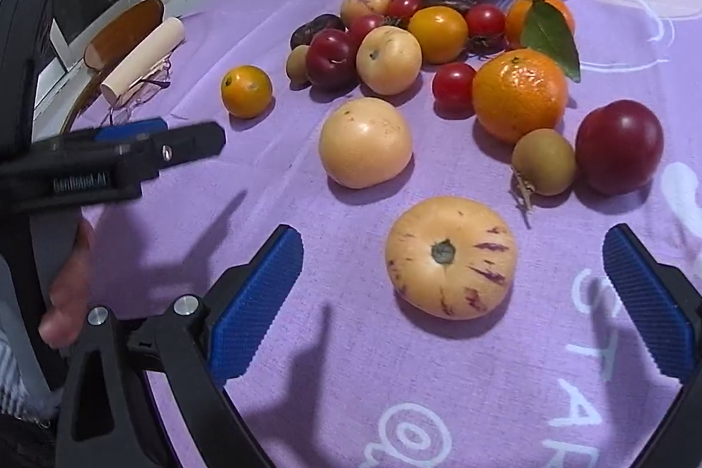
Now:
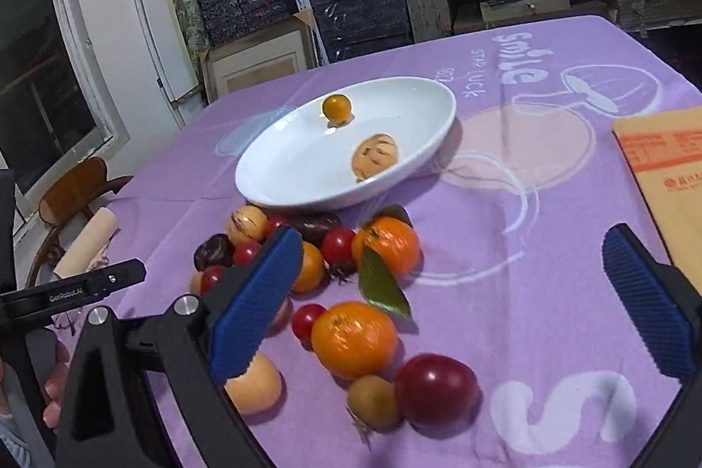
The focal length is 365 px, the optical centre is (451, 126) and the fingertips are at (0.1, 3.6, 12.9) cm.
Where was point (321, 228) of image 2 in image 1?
[462, 6]
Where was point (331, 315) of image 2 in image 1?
[503, 59]
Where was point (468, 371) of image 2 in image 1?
[660, 127]
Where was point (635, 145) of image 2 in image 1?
out of view
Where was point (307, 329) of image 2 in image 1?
[457, 85]
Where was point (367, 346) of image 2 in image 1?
[545, 94]
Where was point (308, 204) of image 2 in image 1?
out of view
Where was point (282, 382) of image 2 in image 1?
[411, 148]
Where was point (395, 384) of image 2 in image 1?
[573, 140]
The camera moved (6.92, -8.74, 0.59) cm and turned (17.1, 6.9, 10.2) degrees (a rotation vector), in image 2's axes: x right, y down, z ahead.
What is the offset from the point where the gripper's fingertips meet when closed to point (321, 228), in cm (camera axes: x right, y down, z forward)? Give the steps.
Same point in image 1: (462, 6)
Lens distortion: too large to triangulate
Depth by eye ≈ 26.4 cm
Right of the camera ≈ -10.1 cm
Down from the camera ≈ 7.9 cm
From the fingertips = (right, down, depth) - fingertips = (-10.1, 7.9, 26.4) - (0.1, 3.6, 12.9) = (-10.2, 4.3, 13.5) cm
Between the fingers? no
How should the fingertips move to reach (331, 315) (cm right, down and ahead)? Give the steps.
Same point in image 1: (503, 59)
Lens distortion: too large to triangulate
Depth by eye ≈ 17.2 cm
Right of the camera ≈ -6.6 cm
Down from the camera ≈ 10.3 cm
From the fingertips = (right, down, depth) - fingertips = (-6.6, 10.3, 17.2) - (0.1, 3.6, 12.9) = (-6.7, 6.7, 4.3) cm
Between the fingers? no
